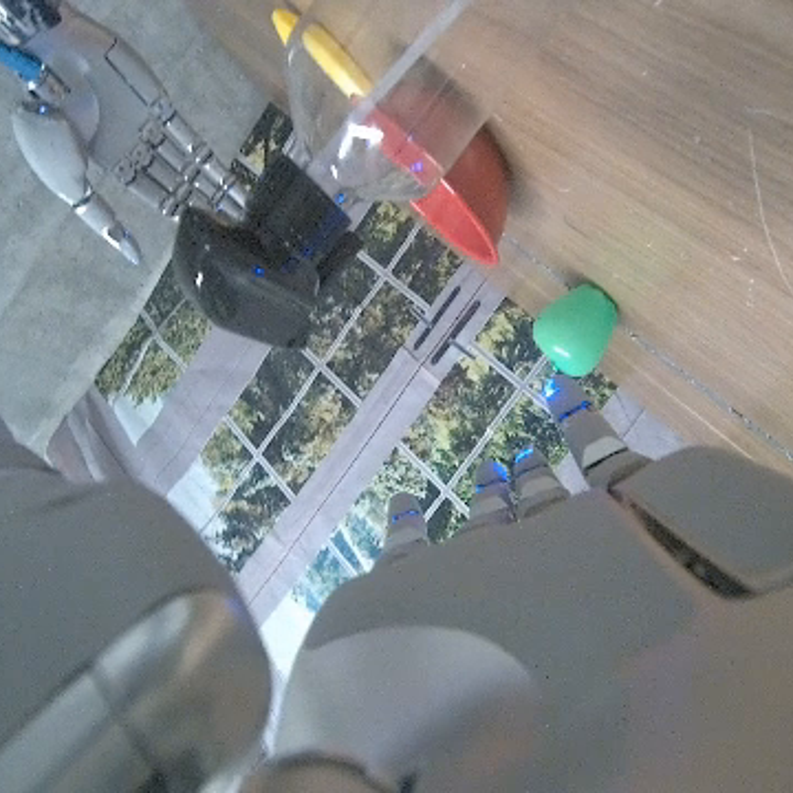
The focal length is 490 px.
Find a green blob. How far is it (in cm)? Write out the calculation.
Pixel: (573, 329)
Edge pixels: (553, 303), (602, 352)
Apparent size = sqrt((602 - 553)**2 + (352 - 303)**2) = 69 px
Actual size ~ 5.9 cm
Distance from the camera = focal length * actual size / apparent size = 490 * 5.9 / 69 = 41.9 cm
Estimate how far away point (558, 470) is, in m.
0.737
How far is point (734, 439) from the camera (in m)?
0.507
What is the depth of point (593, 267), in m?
0.418
